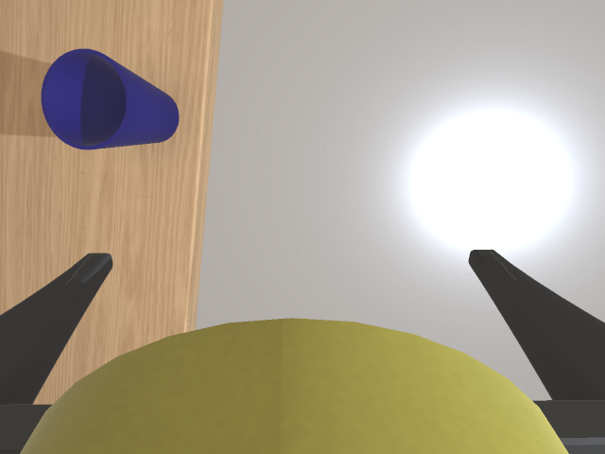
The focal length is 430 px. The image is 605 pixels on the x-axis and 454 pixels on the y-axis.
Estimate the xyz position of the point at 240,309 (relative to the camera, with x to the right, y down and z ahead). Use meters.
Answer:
(-0.191, 0.254, 1.311)

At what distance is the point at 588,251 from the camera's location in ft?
3.782

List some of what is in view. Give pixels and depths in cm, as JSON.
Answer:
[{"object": "cup", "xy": [100, 103], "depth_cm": 37.1}]

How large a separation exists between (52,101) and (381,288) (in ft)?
3.434

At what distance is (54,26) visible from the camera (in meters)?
0.418

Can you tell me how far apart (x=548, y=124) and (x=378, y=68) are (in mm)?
458

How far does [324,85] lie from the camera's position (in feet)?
3.892

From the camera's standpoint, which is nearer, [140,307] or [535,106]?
[140,307]

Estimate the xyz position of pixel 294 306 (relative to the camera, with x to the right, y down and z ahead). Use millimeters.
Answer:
(-25, 239, 1286)

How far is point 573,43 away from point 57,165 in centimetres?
119.8

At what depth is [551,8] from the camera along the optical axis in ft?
3.566

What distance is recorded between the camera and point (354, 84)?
117.5 centimetres

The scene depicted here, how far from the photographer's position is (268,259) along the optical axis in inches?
50.27

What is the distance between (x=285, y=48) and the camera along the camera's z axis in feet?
3.894

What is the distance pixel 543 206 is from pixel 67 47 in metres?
1.140

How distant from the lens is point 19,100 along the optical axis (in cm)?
43.4
